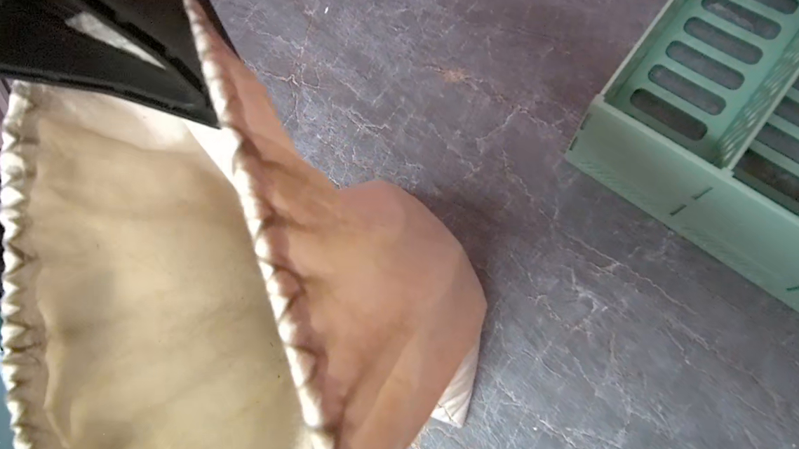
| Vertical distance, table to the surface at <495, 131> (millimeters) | 0 |
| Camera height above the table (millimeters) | 386 |
